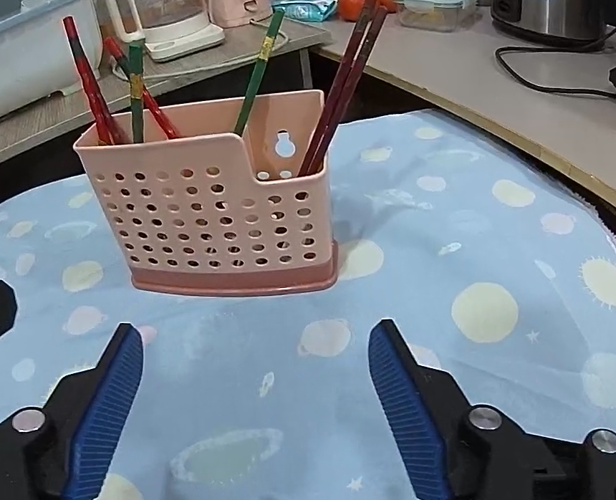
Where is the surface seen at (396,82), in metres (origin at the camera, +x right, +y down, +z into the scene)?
(0.133, -0.239, 0.604)

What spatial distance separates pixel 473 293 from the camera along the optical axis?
337 millimetres

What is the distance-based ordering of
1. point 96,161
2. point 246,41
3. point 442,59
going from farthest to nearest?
point 246,41
point 442,59
point 96,161

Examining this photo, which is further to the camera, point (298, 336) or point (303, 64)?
point (303, 64)

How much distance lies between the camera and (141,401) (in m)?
0.295

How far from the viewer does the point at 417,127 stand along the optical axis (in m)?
0.557

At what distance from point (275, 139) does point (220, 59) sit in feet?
1.343

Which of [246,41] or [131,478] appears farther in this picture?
[246,41]

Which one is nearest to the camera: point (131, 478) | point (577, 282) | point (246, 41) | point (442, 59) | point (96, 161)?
point (131, 478)

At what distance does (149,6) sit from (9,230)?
654mm

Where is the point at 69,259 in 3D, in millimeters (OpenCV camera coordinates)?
(-249, 13, 421)

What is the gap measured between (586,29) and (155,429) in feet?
2.822

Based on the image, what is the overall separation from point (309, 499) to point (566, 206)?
369 mm

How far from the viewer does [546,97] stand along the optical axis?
51.4 centimetres

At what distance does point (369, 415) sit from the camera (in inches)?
10.81

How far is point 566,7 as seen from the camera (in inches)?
23.16

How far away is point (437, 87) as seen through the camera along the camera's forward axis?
22.01 inches

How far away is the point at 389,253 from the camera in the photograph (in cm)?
38.4

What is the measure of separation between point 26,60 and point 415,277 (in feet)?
2.214

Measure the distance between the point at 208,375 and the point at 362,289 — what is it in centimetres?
13.8

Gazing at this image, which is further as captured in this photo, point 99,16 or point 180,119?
point 99,16

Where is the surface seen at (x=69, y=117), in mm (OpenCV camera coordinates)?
(-363, -202, 588)

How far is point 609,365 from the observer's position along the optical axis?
26.7cm
